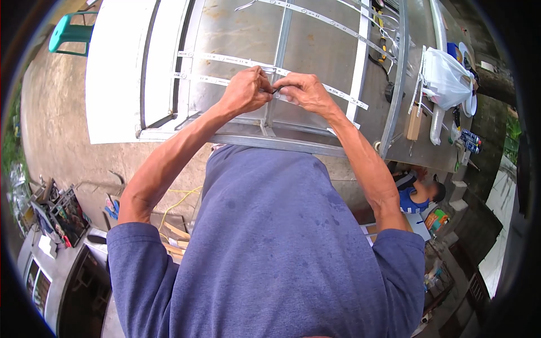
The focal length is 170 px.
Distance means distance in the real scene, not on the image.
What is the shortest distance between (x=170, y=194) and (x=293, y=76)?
1.54m

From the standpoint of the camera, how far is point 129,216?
0.631 ft

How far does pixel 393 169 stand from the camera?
1462 mm

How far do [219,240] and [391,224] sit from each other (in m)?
0.28

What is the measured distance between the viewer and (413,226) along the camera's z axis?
1.42 m

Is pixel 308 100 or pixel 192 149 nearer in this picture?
pixel 192 149

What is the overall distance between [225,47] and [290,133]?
1.101 ft

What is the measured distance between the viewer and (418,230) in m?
1.37

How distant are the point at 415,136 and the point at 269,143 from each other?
709 mm

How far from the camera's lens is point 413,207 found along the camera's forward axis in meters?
1.17

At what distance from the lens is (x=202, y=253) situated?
0.17 meters

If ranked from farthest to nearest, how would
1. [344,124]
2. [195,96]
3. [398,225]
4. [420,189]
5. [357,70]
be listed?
1. [420,189]
2. [195,96]
3. [357,70]
4. [344,124]
5. [398,225]

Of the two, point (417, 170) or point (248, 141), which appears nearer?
point (248, 141)

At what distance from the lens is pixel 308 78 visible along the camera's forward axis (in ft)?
0.97

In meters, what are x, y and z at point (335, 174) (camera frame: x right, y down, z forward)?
(0.653, 0.001, 1.550)

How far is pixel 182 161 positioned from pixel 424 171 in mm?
2041

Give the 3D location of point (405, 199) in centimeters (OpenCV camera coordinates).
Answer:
(132.6, 23.8, 124.9)

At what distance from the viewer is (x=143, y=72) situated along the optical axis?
23.2 cm

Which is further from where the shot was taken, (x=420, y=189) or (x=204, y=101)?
(x=420, y=189)

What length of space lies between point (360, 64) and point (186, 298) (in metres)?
0.59

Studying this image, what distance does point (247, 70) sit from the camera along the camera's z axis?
303 mm

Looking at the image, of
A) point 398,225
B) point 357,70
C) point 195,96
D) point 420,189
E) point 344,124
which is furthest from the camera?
point 420,189

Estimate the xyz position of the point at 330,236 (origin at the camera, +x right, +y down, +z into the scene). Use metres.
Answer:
(0.086, 0.084, 0.212)
